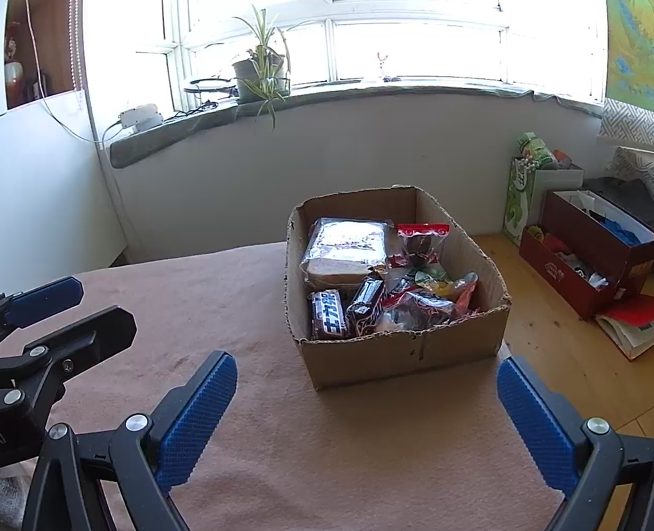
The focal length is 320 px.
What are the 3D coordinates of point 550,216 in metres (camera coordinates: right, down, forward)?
(0.576, -0.131, 0.679)

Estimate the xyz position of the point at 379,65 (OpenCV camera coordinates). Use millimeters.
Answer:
(209, -896, 1224)

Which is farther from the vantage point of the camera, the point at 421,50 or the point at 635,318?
the point at 421,50

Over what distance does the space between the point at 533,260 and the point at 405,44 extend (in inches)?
45.24

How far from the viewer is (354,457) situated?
193 millimetres

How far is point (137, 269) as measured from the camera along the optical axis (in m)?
0.472

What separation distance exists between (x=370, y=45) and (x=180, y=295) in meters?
1.379

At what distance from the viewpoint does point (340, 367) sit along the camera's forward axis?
225mm

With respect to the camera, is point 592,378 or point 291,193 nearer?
point 592,378

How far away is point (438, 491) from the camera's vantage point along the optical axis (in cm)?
15.7

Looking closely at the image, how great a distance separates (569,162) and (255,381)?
36.90 inches

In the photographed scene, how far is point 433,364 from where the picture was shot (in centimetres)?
23.7

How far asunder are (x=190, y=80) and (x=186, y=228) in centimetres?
76.2

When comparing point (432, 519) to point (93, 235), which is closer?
point (432, 519)

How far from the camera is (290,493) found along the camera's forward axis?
0.571ft

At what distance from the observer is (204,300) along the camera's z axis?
375mm

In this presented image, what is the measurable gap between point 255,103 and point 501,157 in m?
0.668

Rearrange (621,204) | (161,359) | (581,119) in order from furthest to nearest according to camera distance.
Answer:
(581,119), (621,204), (161,359)

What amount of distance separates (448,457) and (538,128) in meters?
0.900

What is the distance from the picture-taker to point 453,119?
0.715 meters

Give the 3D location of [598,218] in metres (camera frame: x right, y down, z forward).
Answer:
(0.685, -0.124, 0.594)

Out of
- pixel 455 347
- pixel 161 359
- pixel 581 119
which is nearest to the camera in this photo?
pixel 455 347

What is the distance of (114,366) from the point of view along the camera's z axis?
295mm
